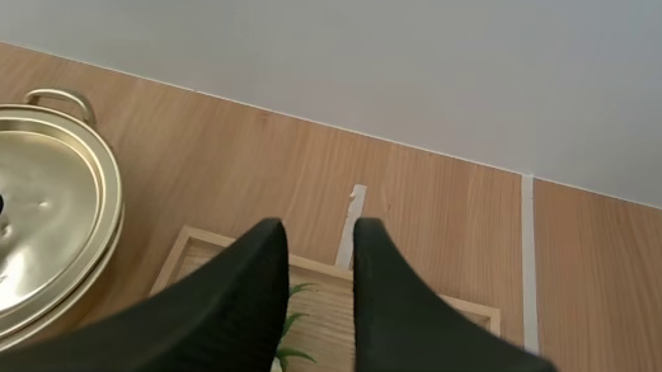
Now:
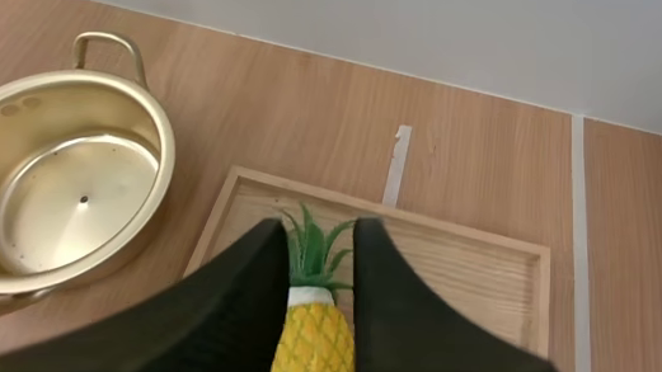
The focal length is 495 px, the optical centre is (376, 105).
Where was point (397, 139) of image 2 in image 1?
[351, 198]
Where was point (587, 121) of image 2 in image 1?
[536, 181]
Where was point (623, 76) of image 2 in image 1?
[567, 140]
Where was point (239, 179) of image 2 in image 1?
[190, 240]
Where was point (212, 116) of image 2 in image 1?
[165, 174]
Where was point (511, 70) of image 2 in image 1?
[463, 132]
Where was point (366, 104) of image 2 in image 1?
[322, 163]
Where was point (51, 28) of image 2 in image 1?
[0, 81]
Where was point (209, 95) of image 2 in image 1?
[162, 153]
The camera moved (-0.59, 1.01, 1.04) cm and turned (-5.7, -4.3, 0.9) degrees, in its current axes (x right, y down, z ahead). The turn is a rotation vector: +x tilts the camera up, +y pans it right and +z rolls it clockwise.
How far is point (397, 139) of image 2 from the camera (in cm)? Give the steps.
Match in image 1: (351, 198)
Lens distortion: small
With the camera's turn undone = (351, 198) rotated by (5.7, 4.3, -0.9) degrees = (389, 148)
Parallax in y = 148 − 139 = 9 px, too small to triangulate
Depth by eye ≈ 45.4 cm
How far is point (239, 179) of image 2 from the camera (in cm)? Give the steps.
Match in image 1: (190, 240)
Lens distortion: small
With the camera's turn undone = (190, 240) rotated by (5.7, 4.3, -0.9) degrees = (236, 188)
Parallax in y = 188 − 179 = 9 px, too small to triangulate
Depth by eye ≈ 39.7 cm
